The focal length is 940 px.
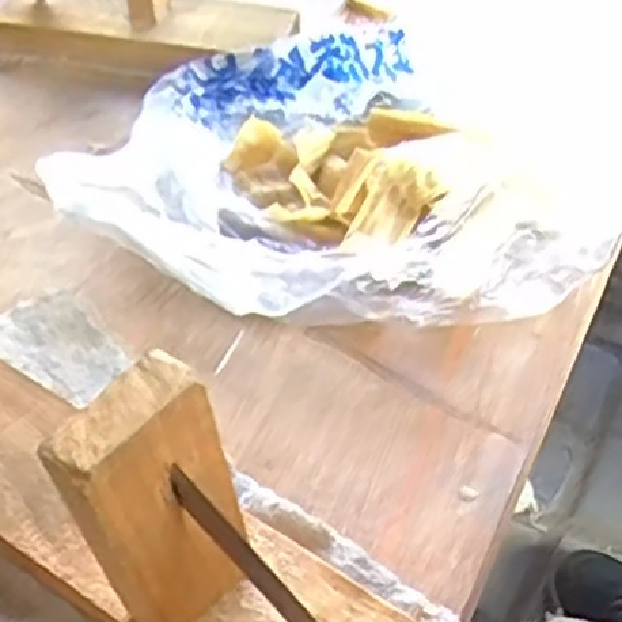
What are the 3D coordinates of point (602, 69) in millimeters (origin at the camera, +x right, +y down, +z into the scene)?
(147, -120, 474)

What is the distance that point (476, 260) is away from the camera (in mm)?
399

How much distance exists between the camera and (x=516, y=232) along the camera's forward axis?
40.7 cm

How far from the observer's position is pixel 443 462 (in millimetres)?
385

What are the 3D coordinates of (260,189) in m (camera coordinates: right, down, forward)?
(-0.023, -0.058, 0.480)

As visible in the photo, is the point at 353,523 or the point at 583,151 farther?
the point at 583,151

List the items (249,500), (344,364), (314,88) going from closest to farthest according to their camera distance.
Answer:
(249,500), (344,364), (314,88)

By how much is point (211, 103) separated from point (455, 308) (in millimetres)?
171

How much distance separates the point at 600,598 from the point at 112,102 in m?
0.546

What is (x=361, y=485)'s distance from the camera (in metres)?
0.378

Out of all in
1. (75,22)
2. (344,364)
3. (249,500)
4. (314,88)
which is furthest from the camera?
(75,22)

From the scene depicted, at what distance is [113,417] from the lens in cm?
25.3

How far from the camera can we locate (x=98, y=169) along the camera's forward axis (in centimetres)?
43.6

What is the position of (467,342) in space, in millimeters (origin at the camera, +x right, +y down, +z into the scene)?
(73, 15, 433)

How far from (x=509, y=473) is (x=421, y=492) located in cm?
3.9

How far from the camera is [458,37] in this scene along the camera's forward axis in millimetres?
561

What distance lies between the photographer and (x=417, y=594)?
1.100 feet

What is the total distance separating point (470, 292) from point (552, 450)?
0.588 m

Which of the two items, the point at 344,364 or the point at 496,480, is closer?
the point at 496,480

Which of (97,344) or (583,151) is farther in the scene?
(583,151)

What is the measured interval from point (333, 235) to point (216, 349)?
0.256 ft

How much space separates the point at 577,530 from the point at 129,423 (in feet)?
2.332

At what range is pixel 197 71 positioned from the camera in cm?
50.5
